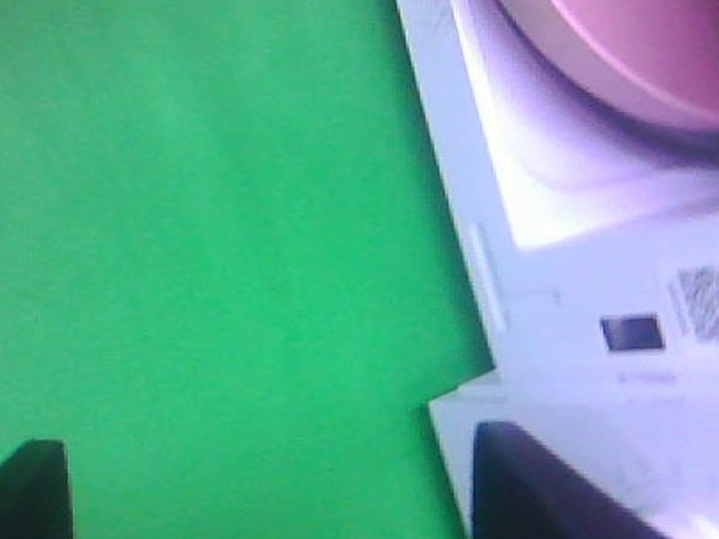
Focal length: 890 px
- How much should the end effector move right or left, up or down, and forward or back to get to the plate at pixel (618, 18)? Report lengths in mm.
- 131 mm right / 39 mm up / 224 mm forward.
